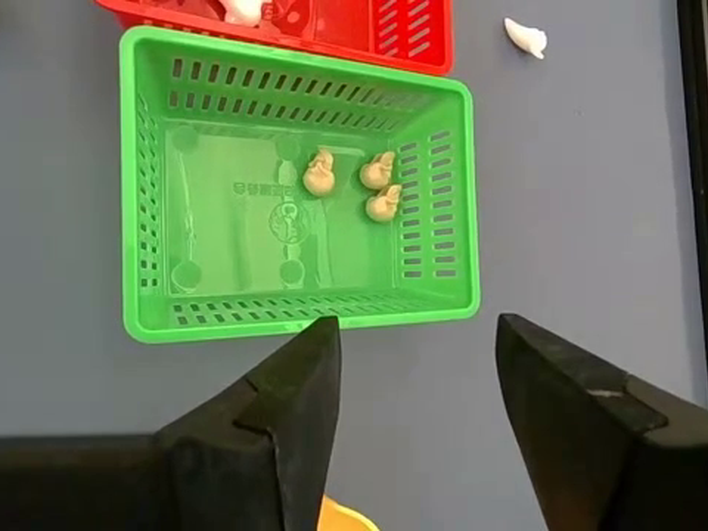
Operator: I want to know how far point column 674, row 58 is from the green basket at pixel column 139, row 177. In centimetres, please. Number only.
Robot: 42.9
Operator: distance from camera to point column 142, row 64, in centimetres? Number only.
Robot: 18.1
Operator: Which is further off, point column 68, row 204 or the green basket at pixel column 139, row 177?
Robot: point column 68, row 204
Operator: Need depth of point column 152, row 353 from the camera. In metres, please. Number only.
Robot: 0.221
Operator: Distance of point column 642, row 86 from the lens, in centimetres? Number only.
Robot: 37.0
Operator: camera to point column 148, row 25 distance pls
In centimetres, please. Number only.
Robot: 18.1
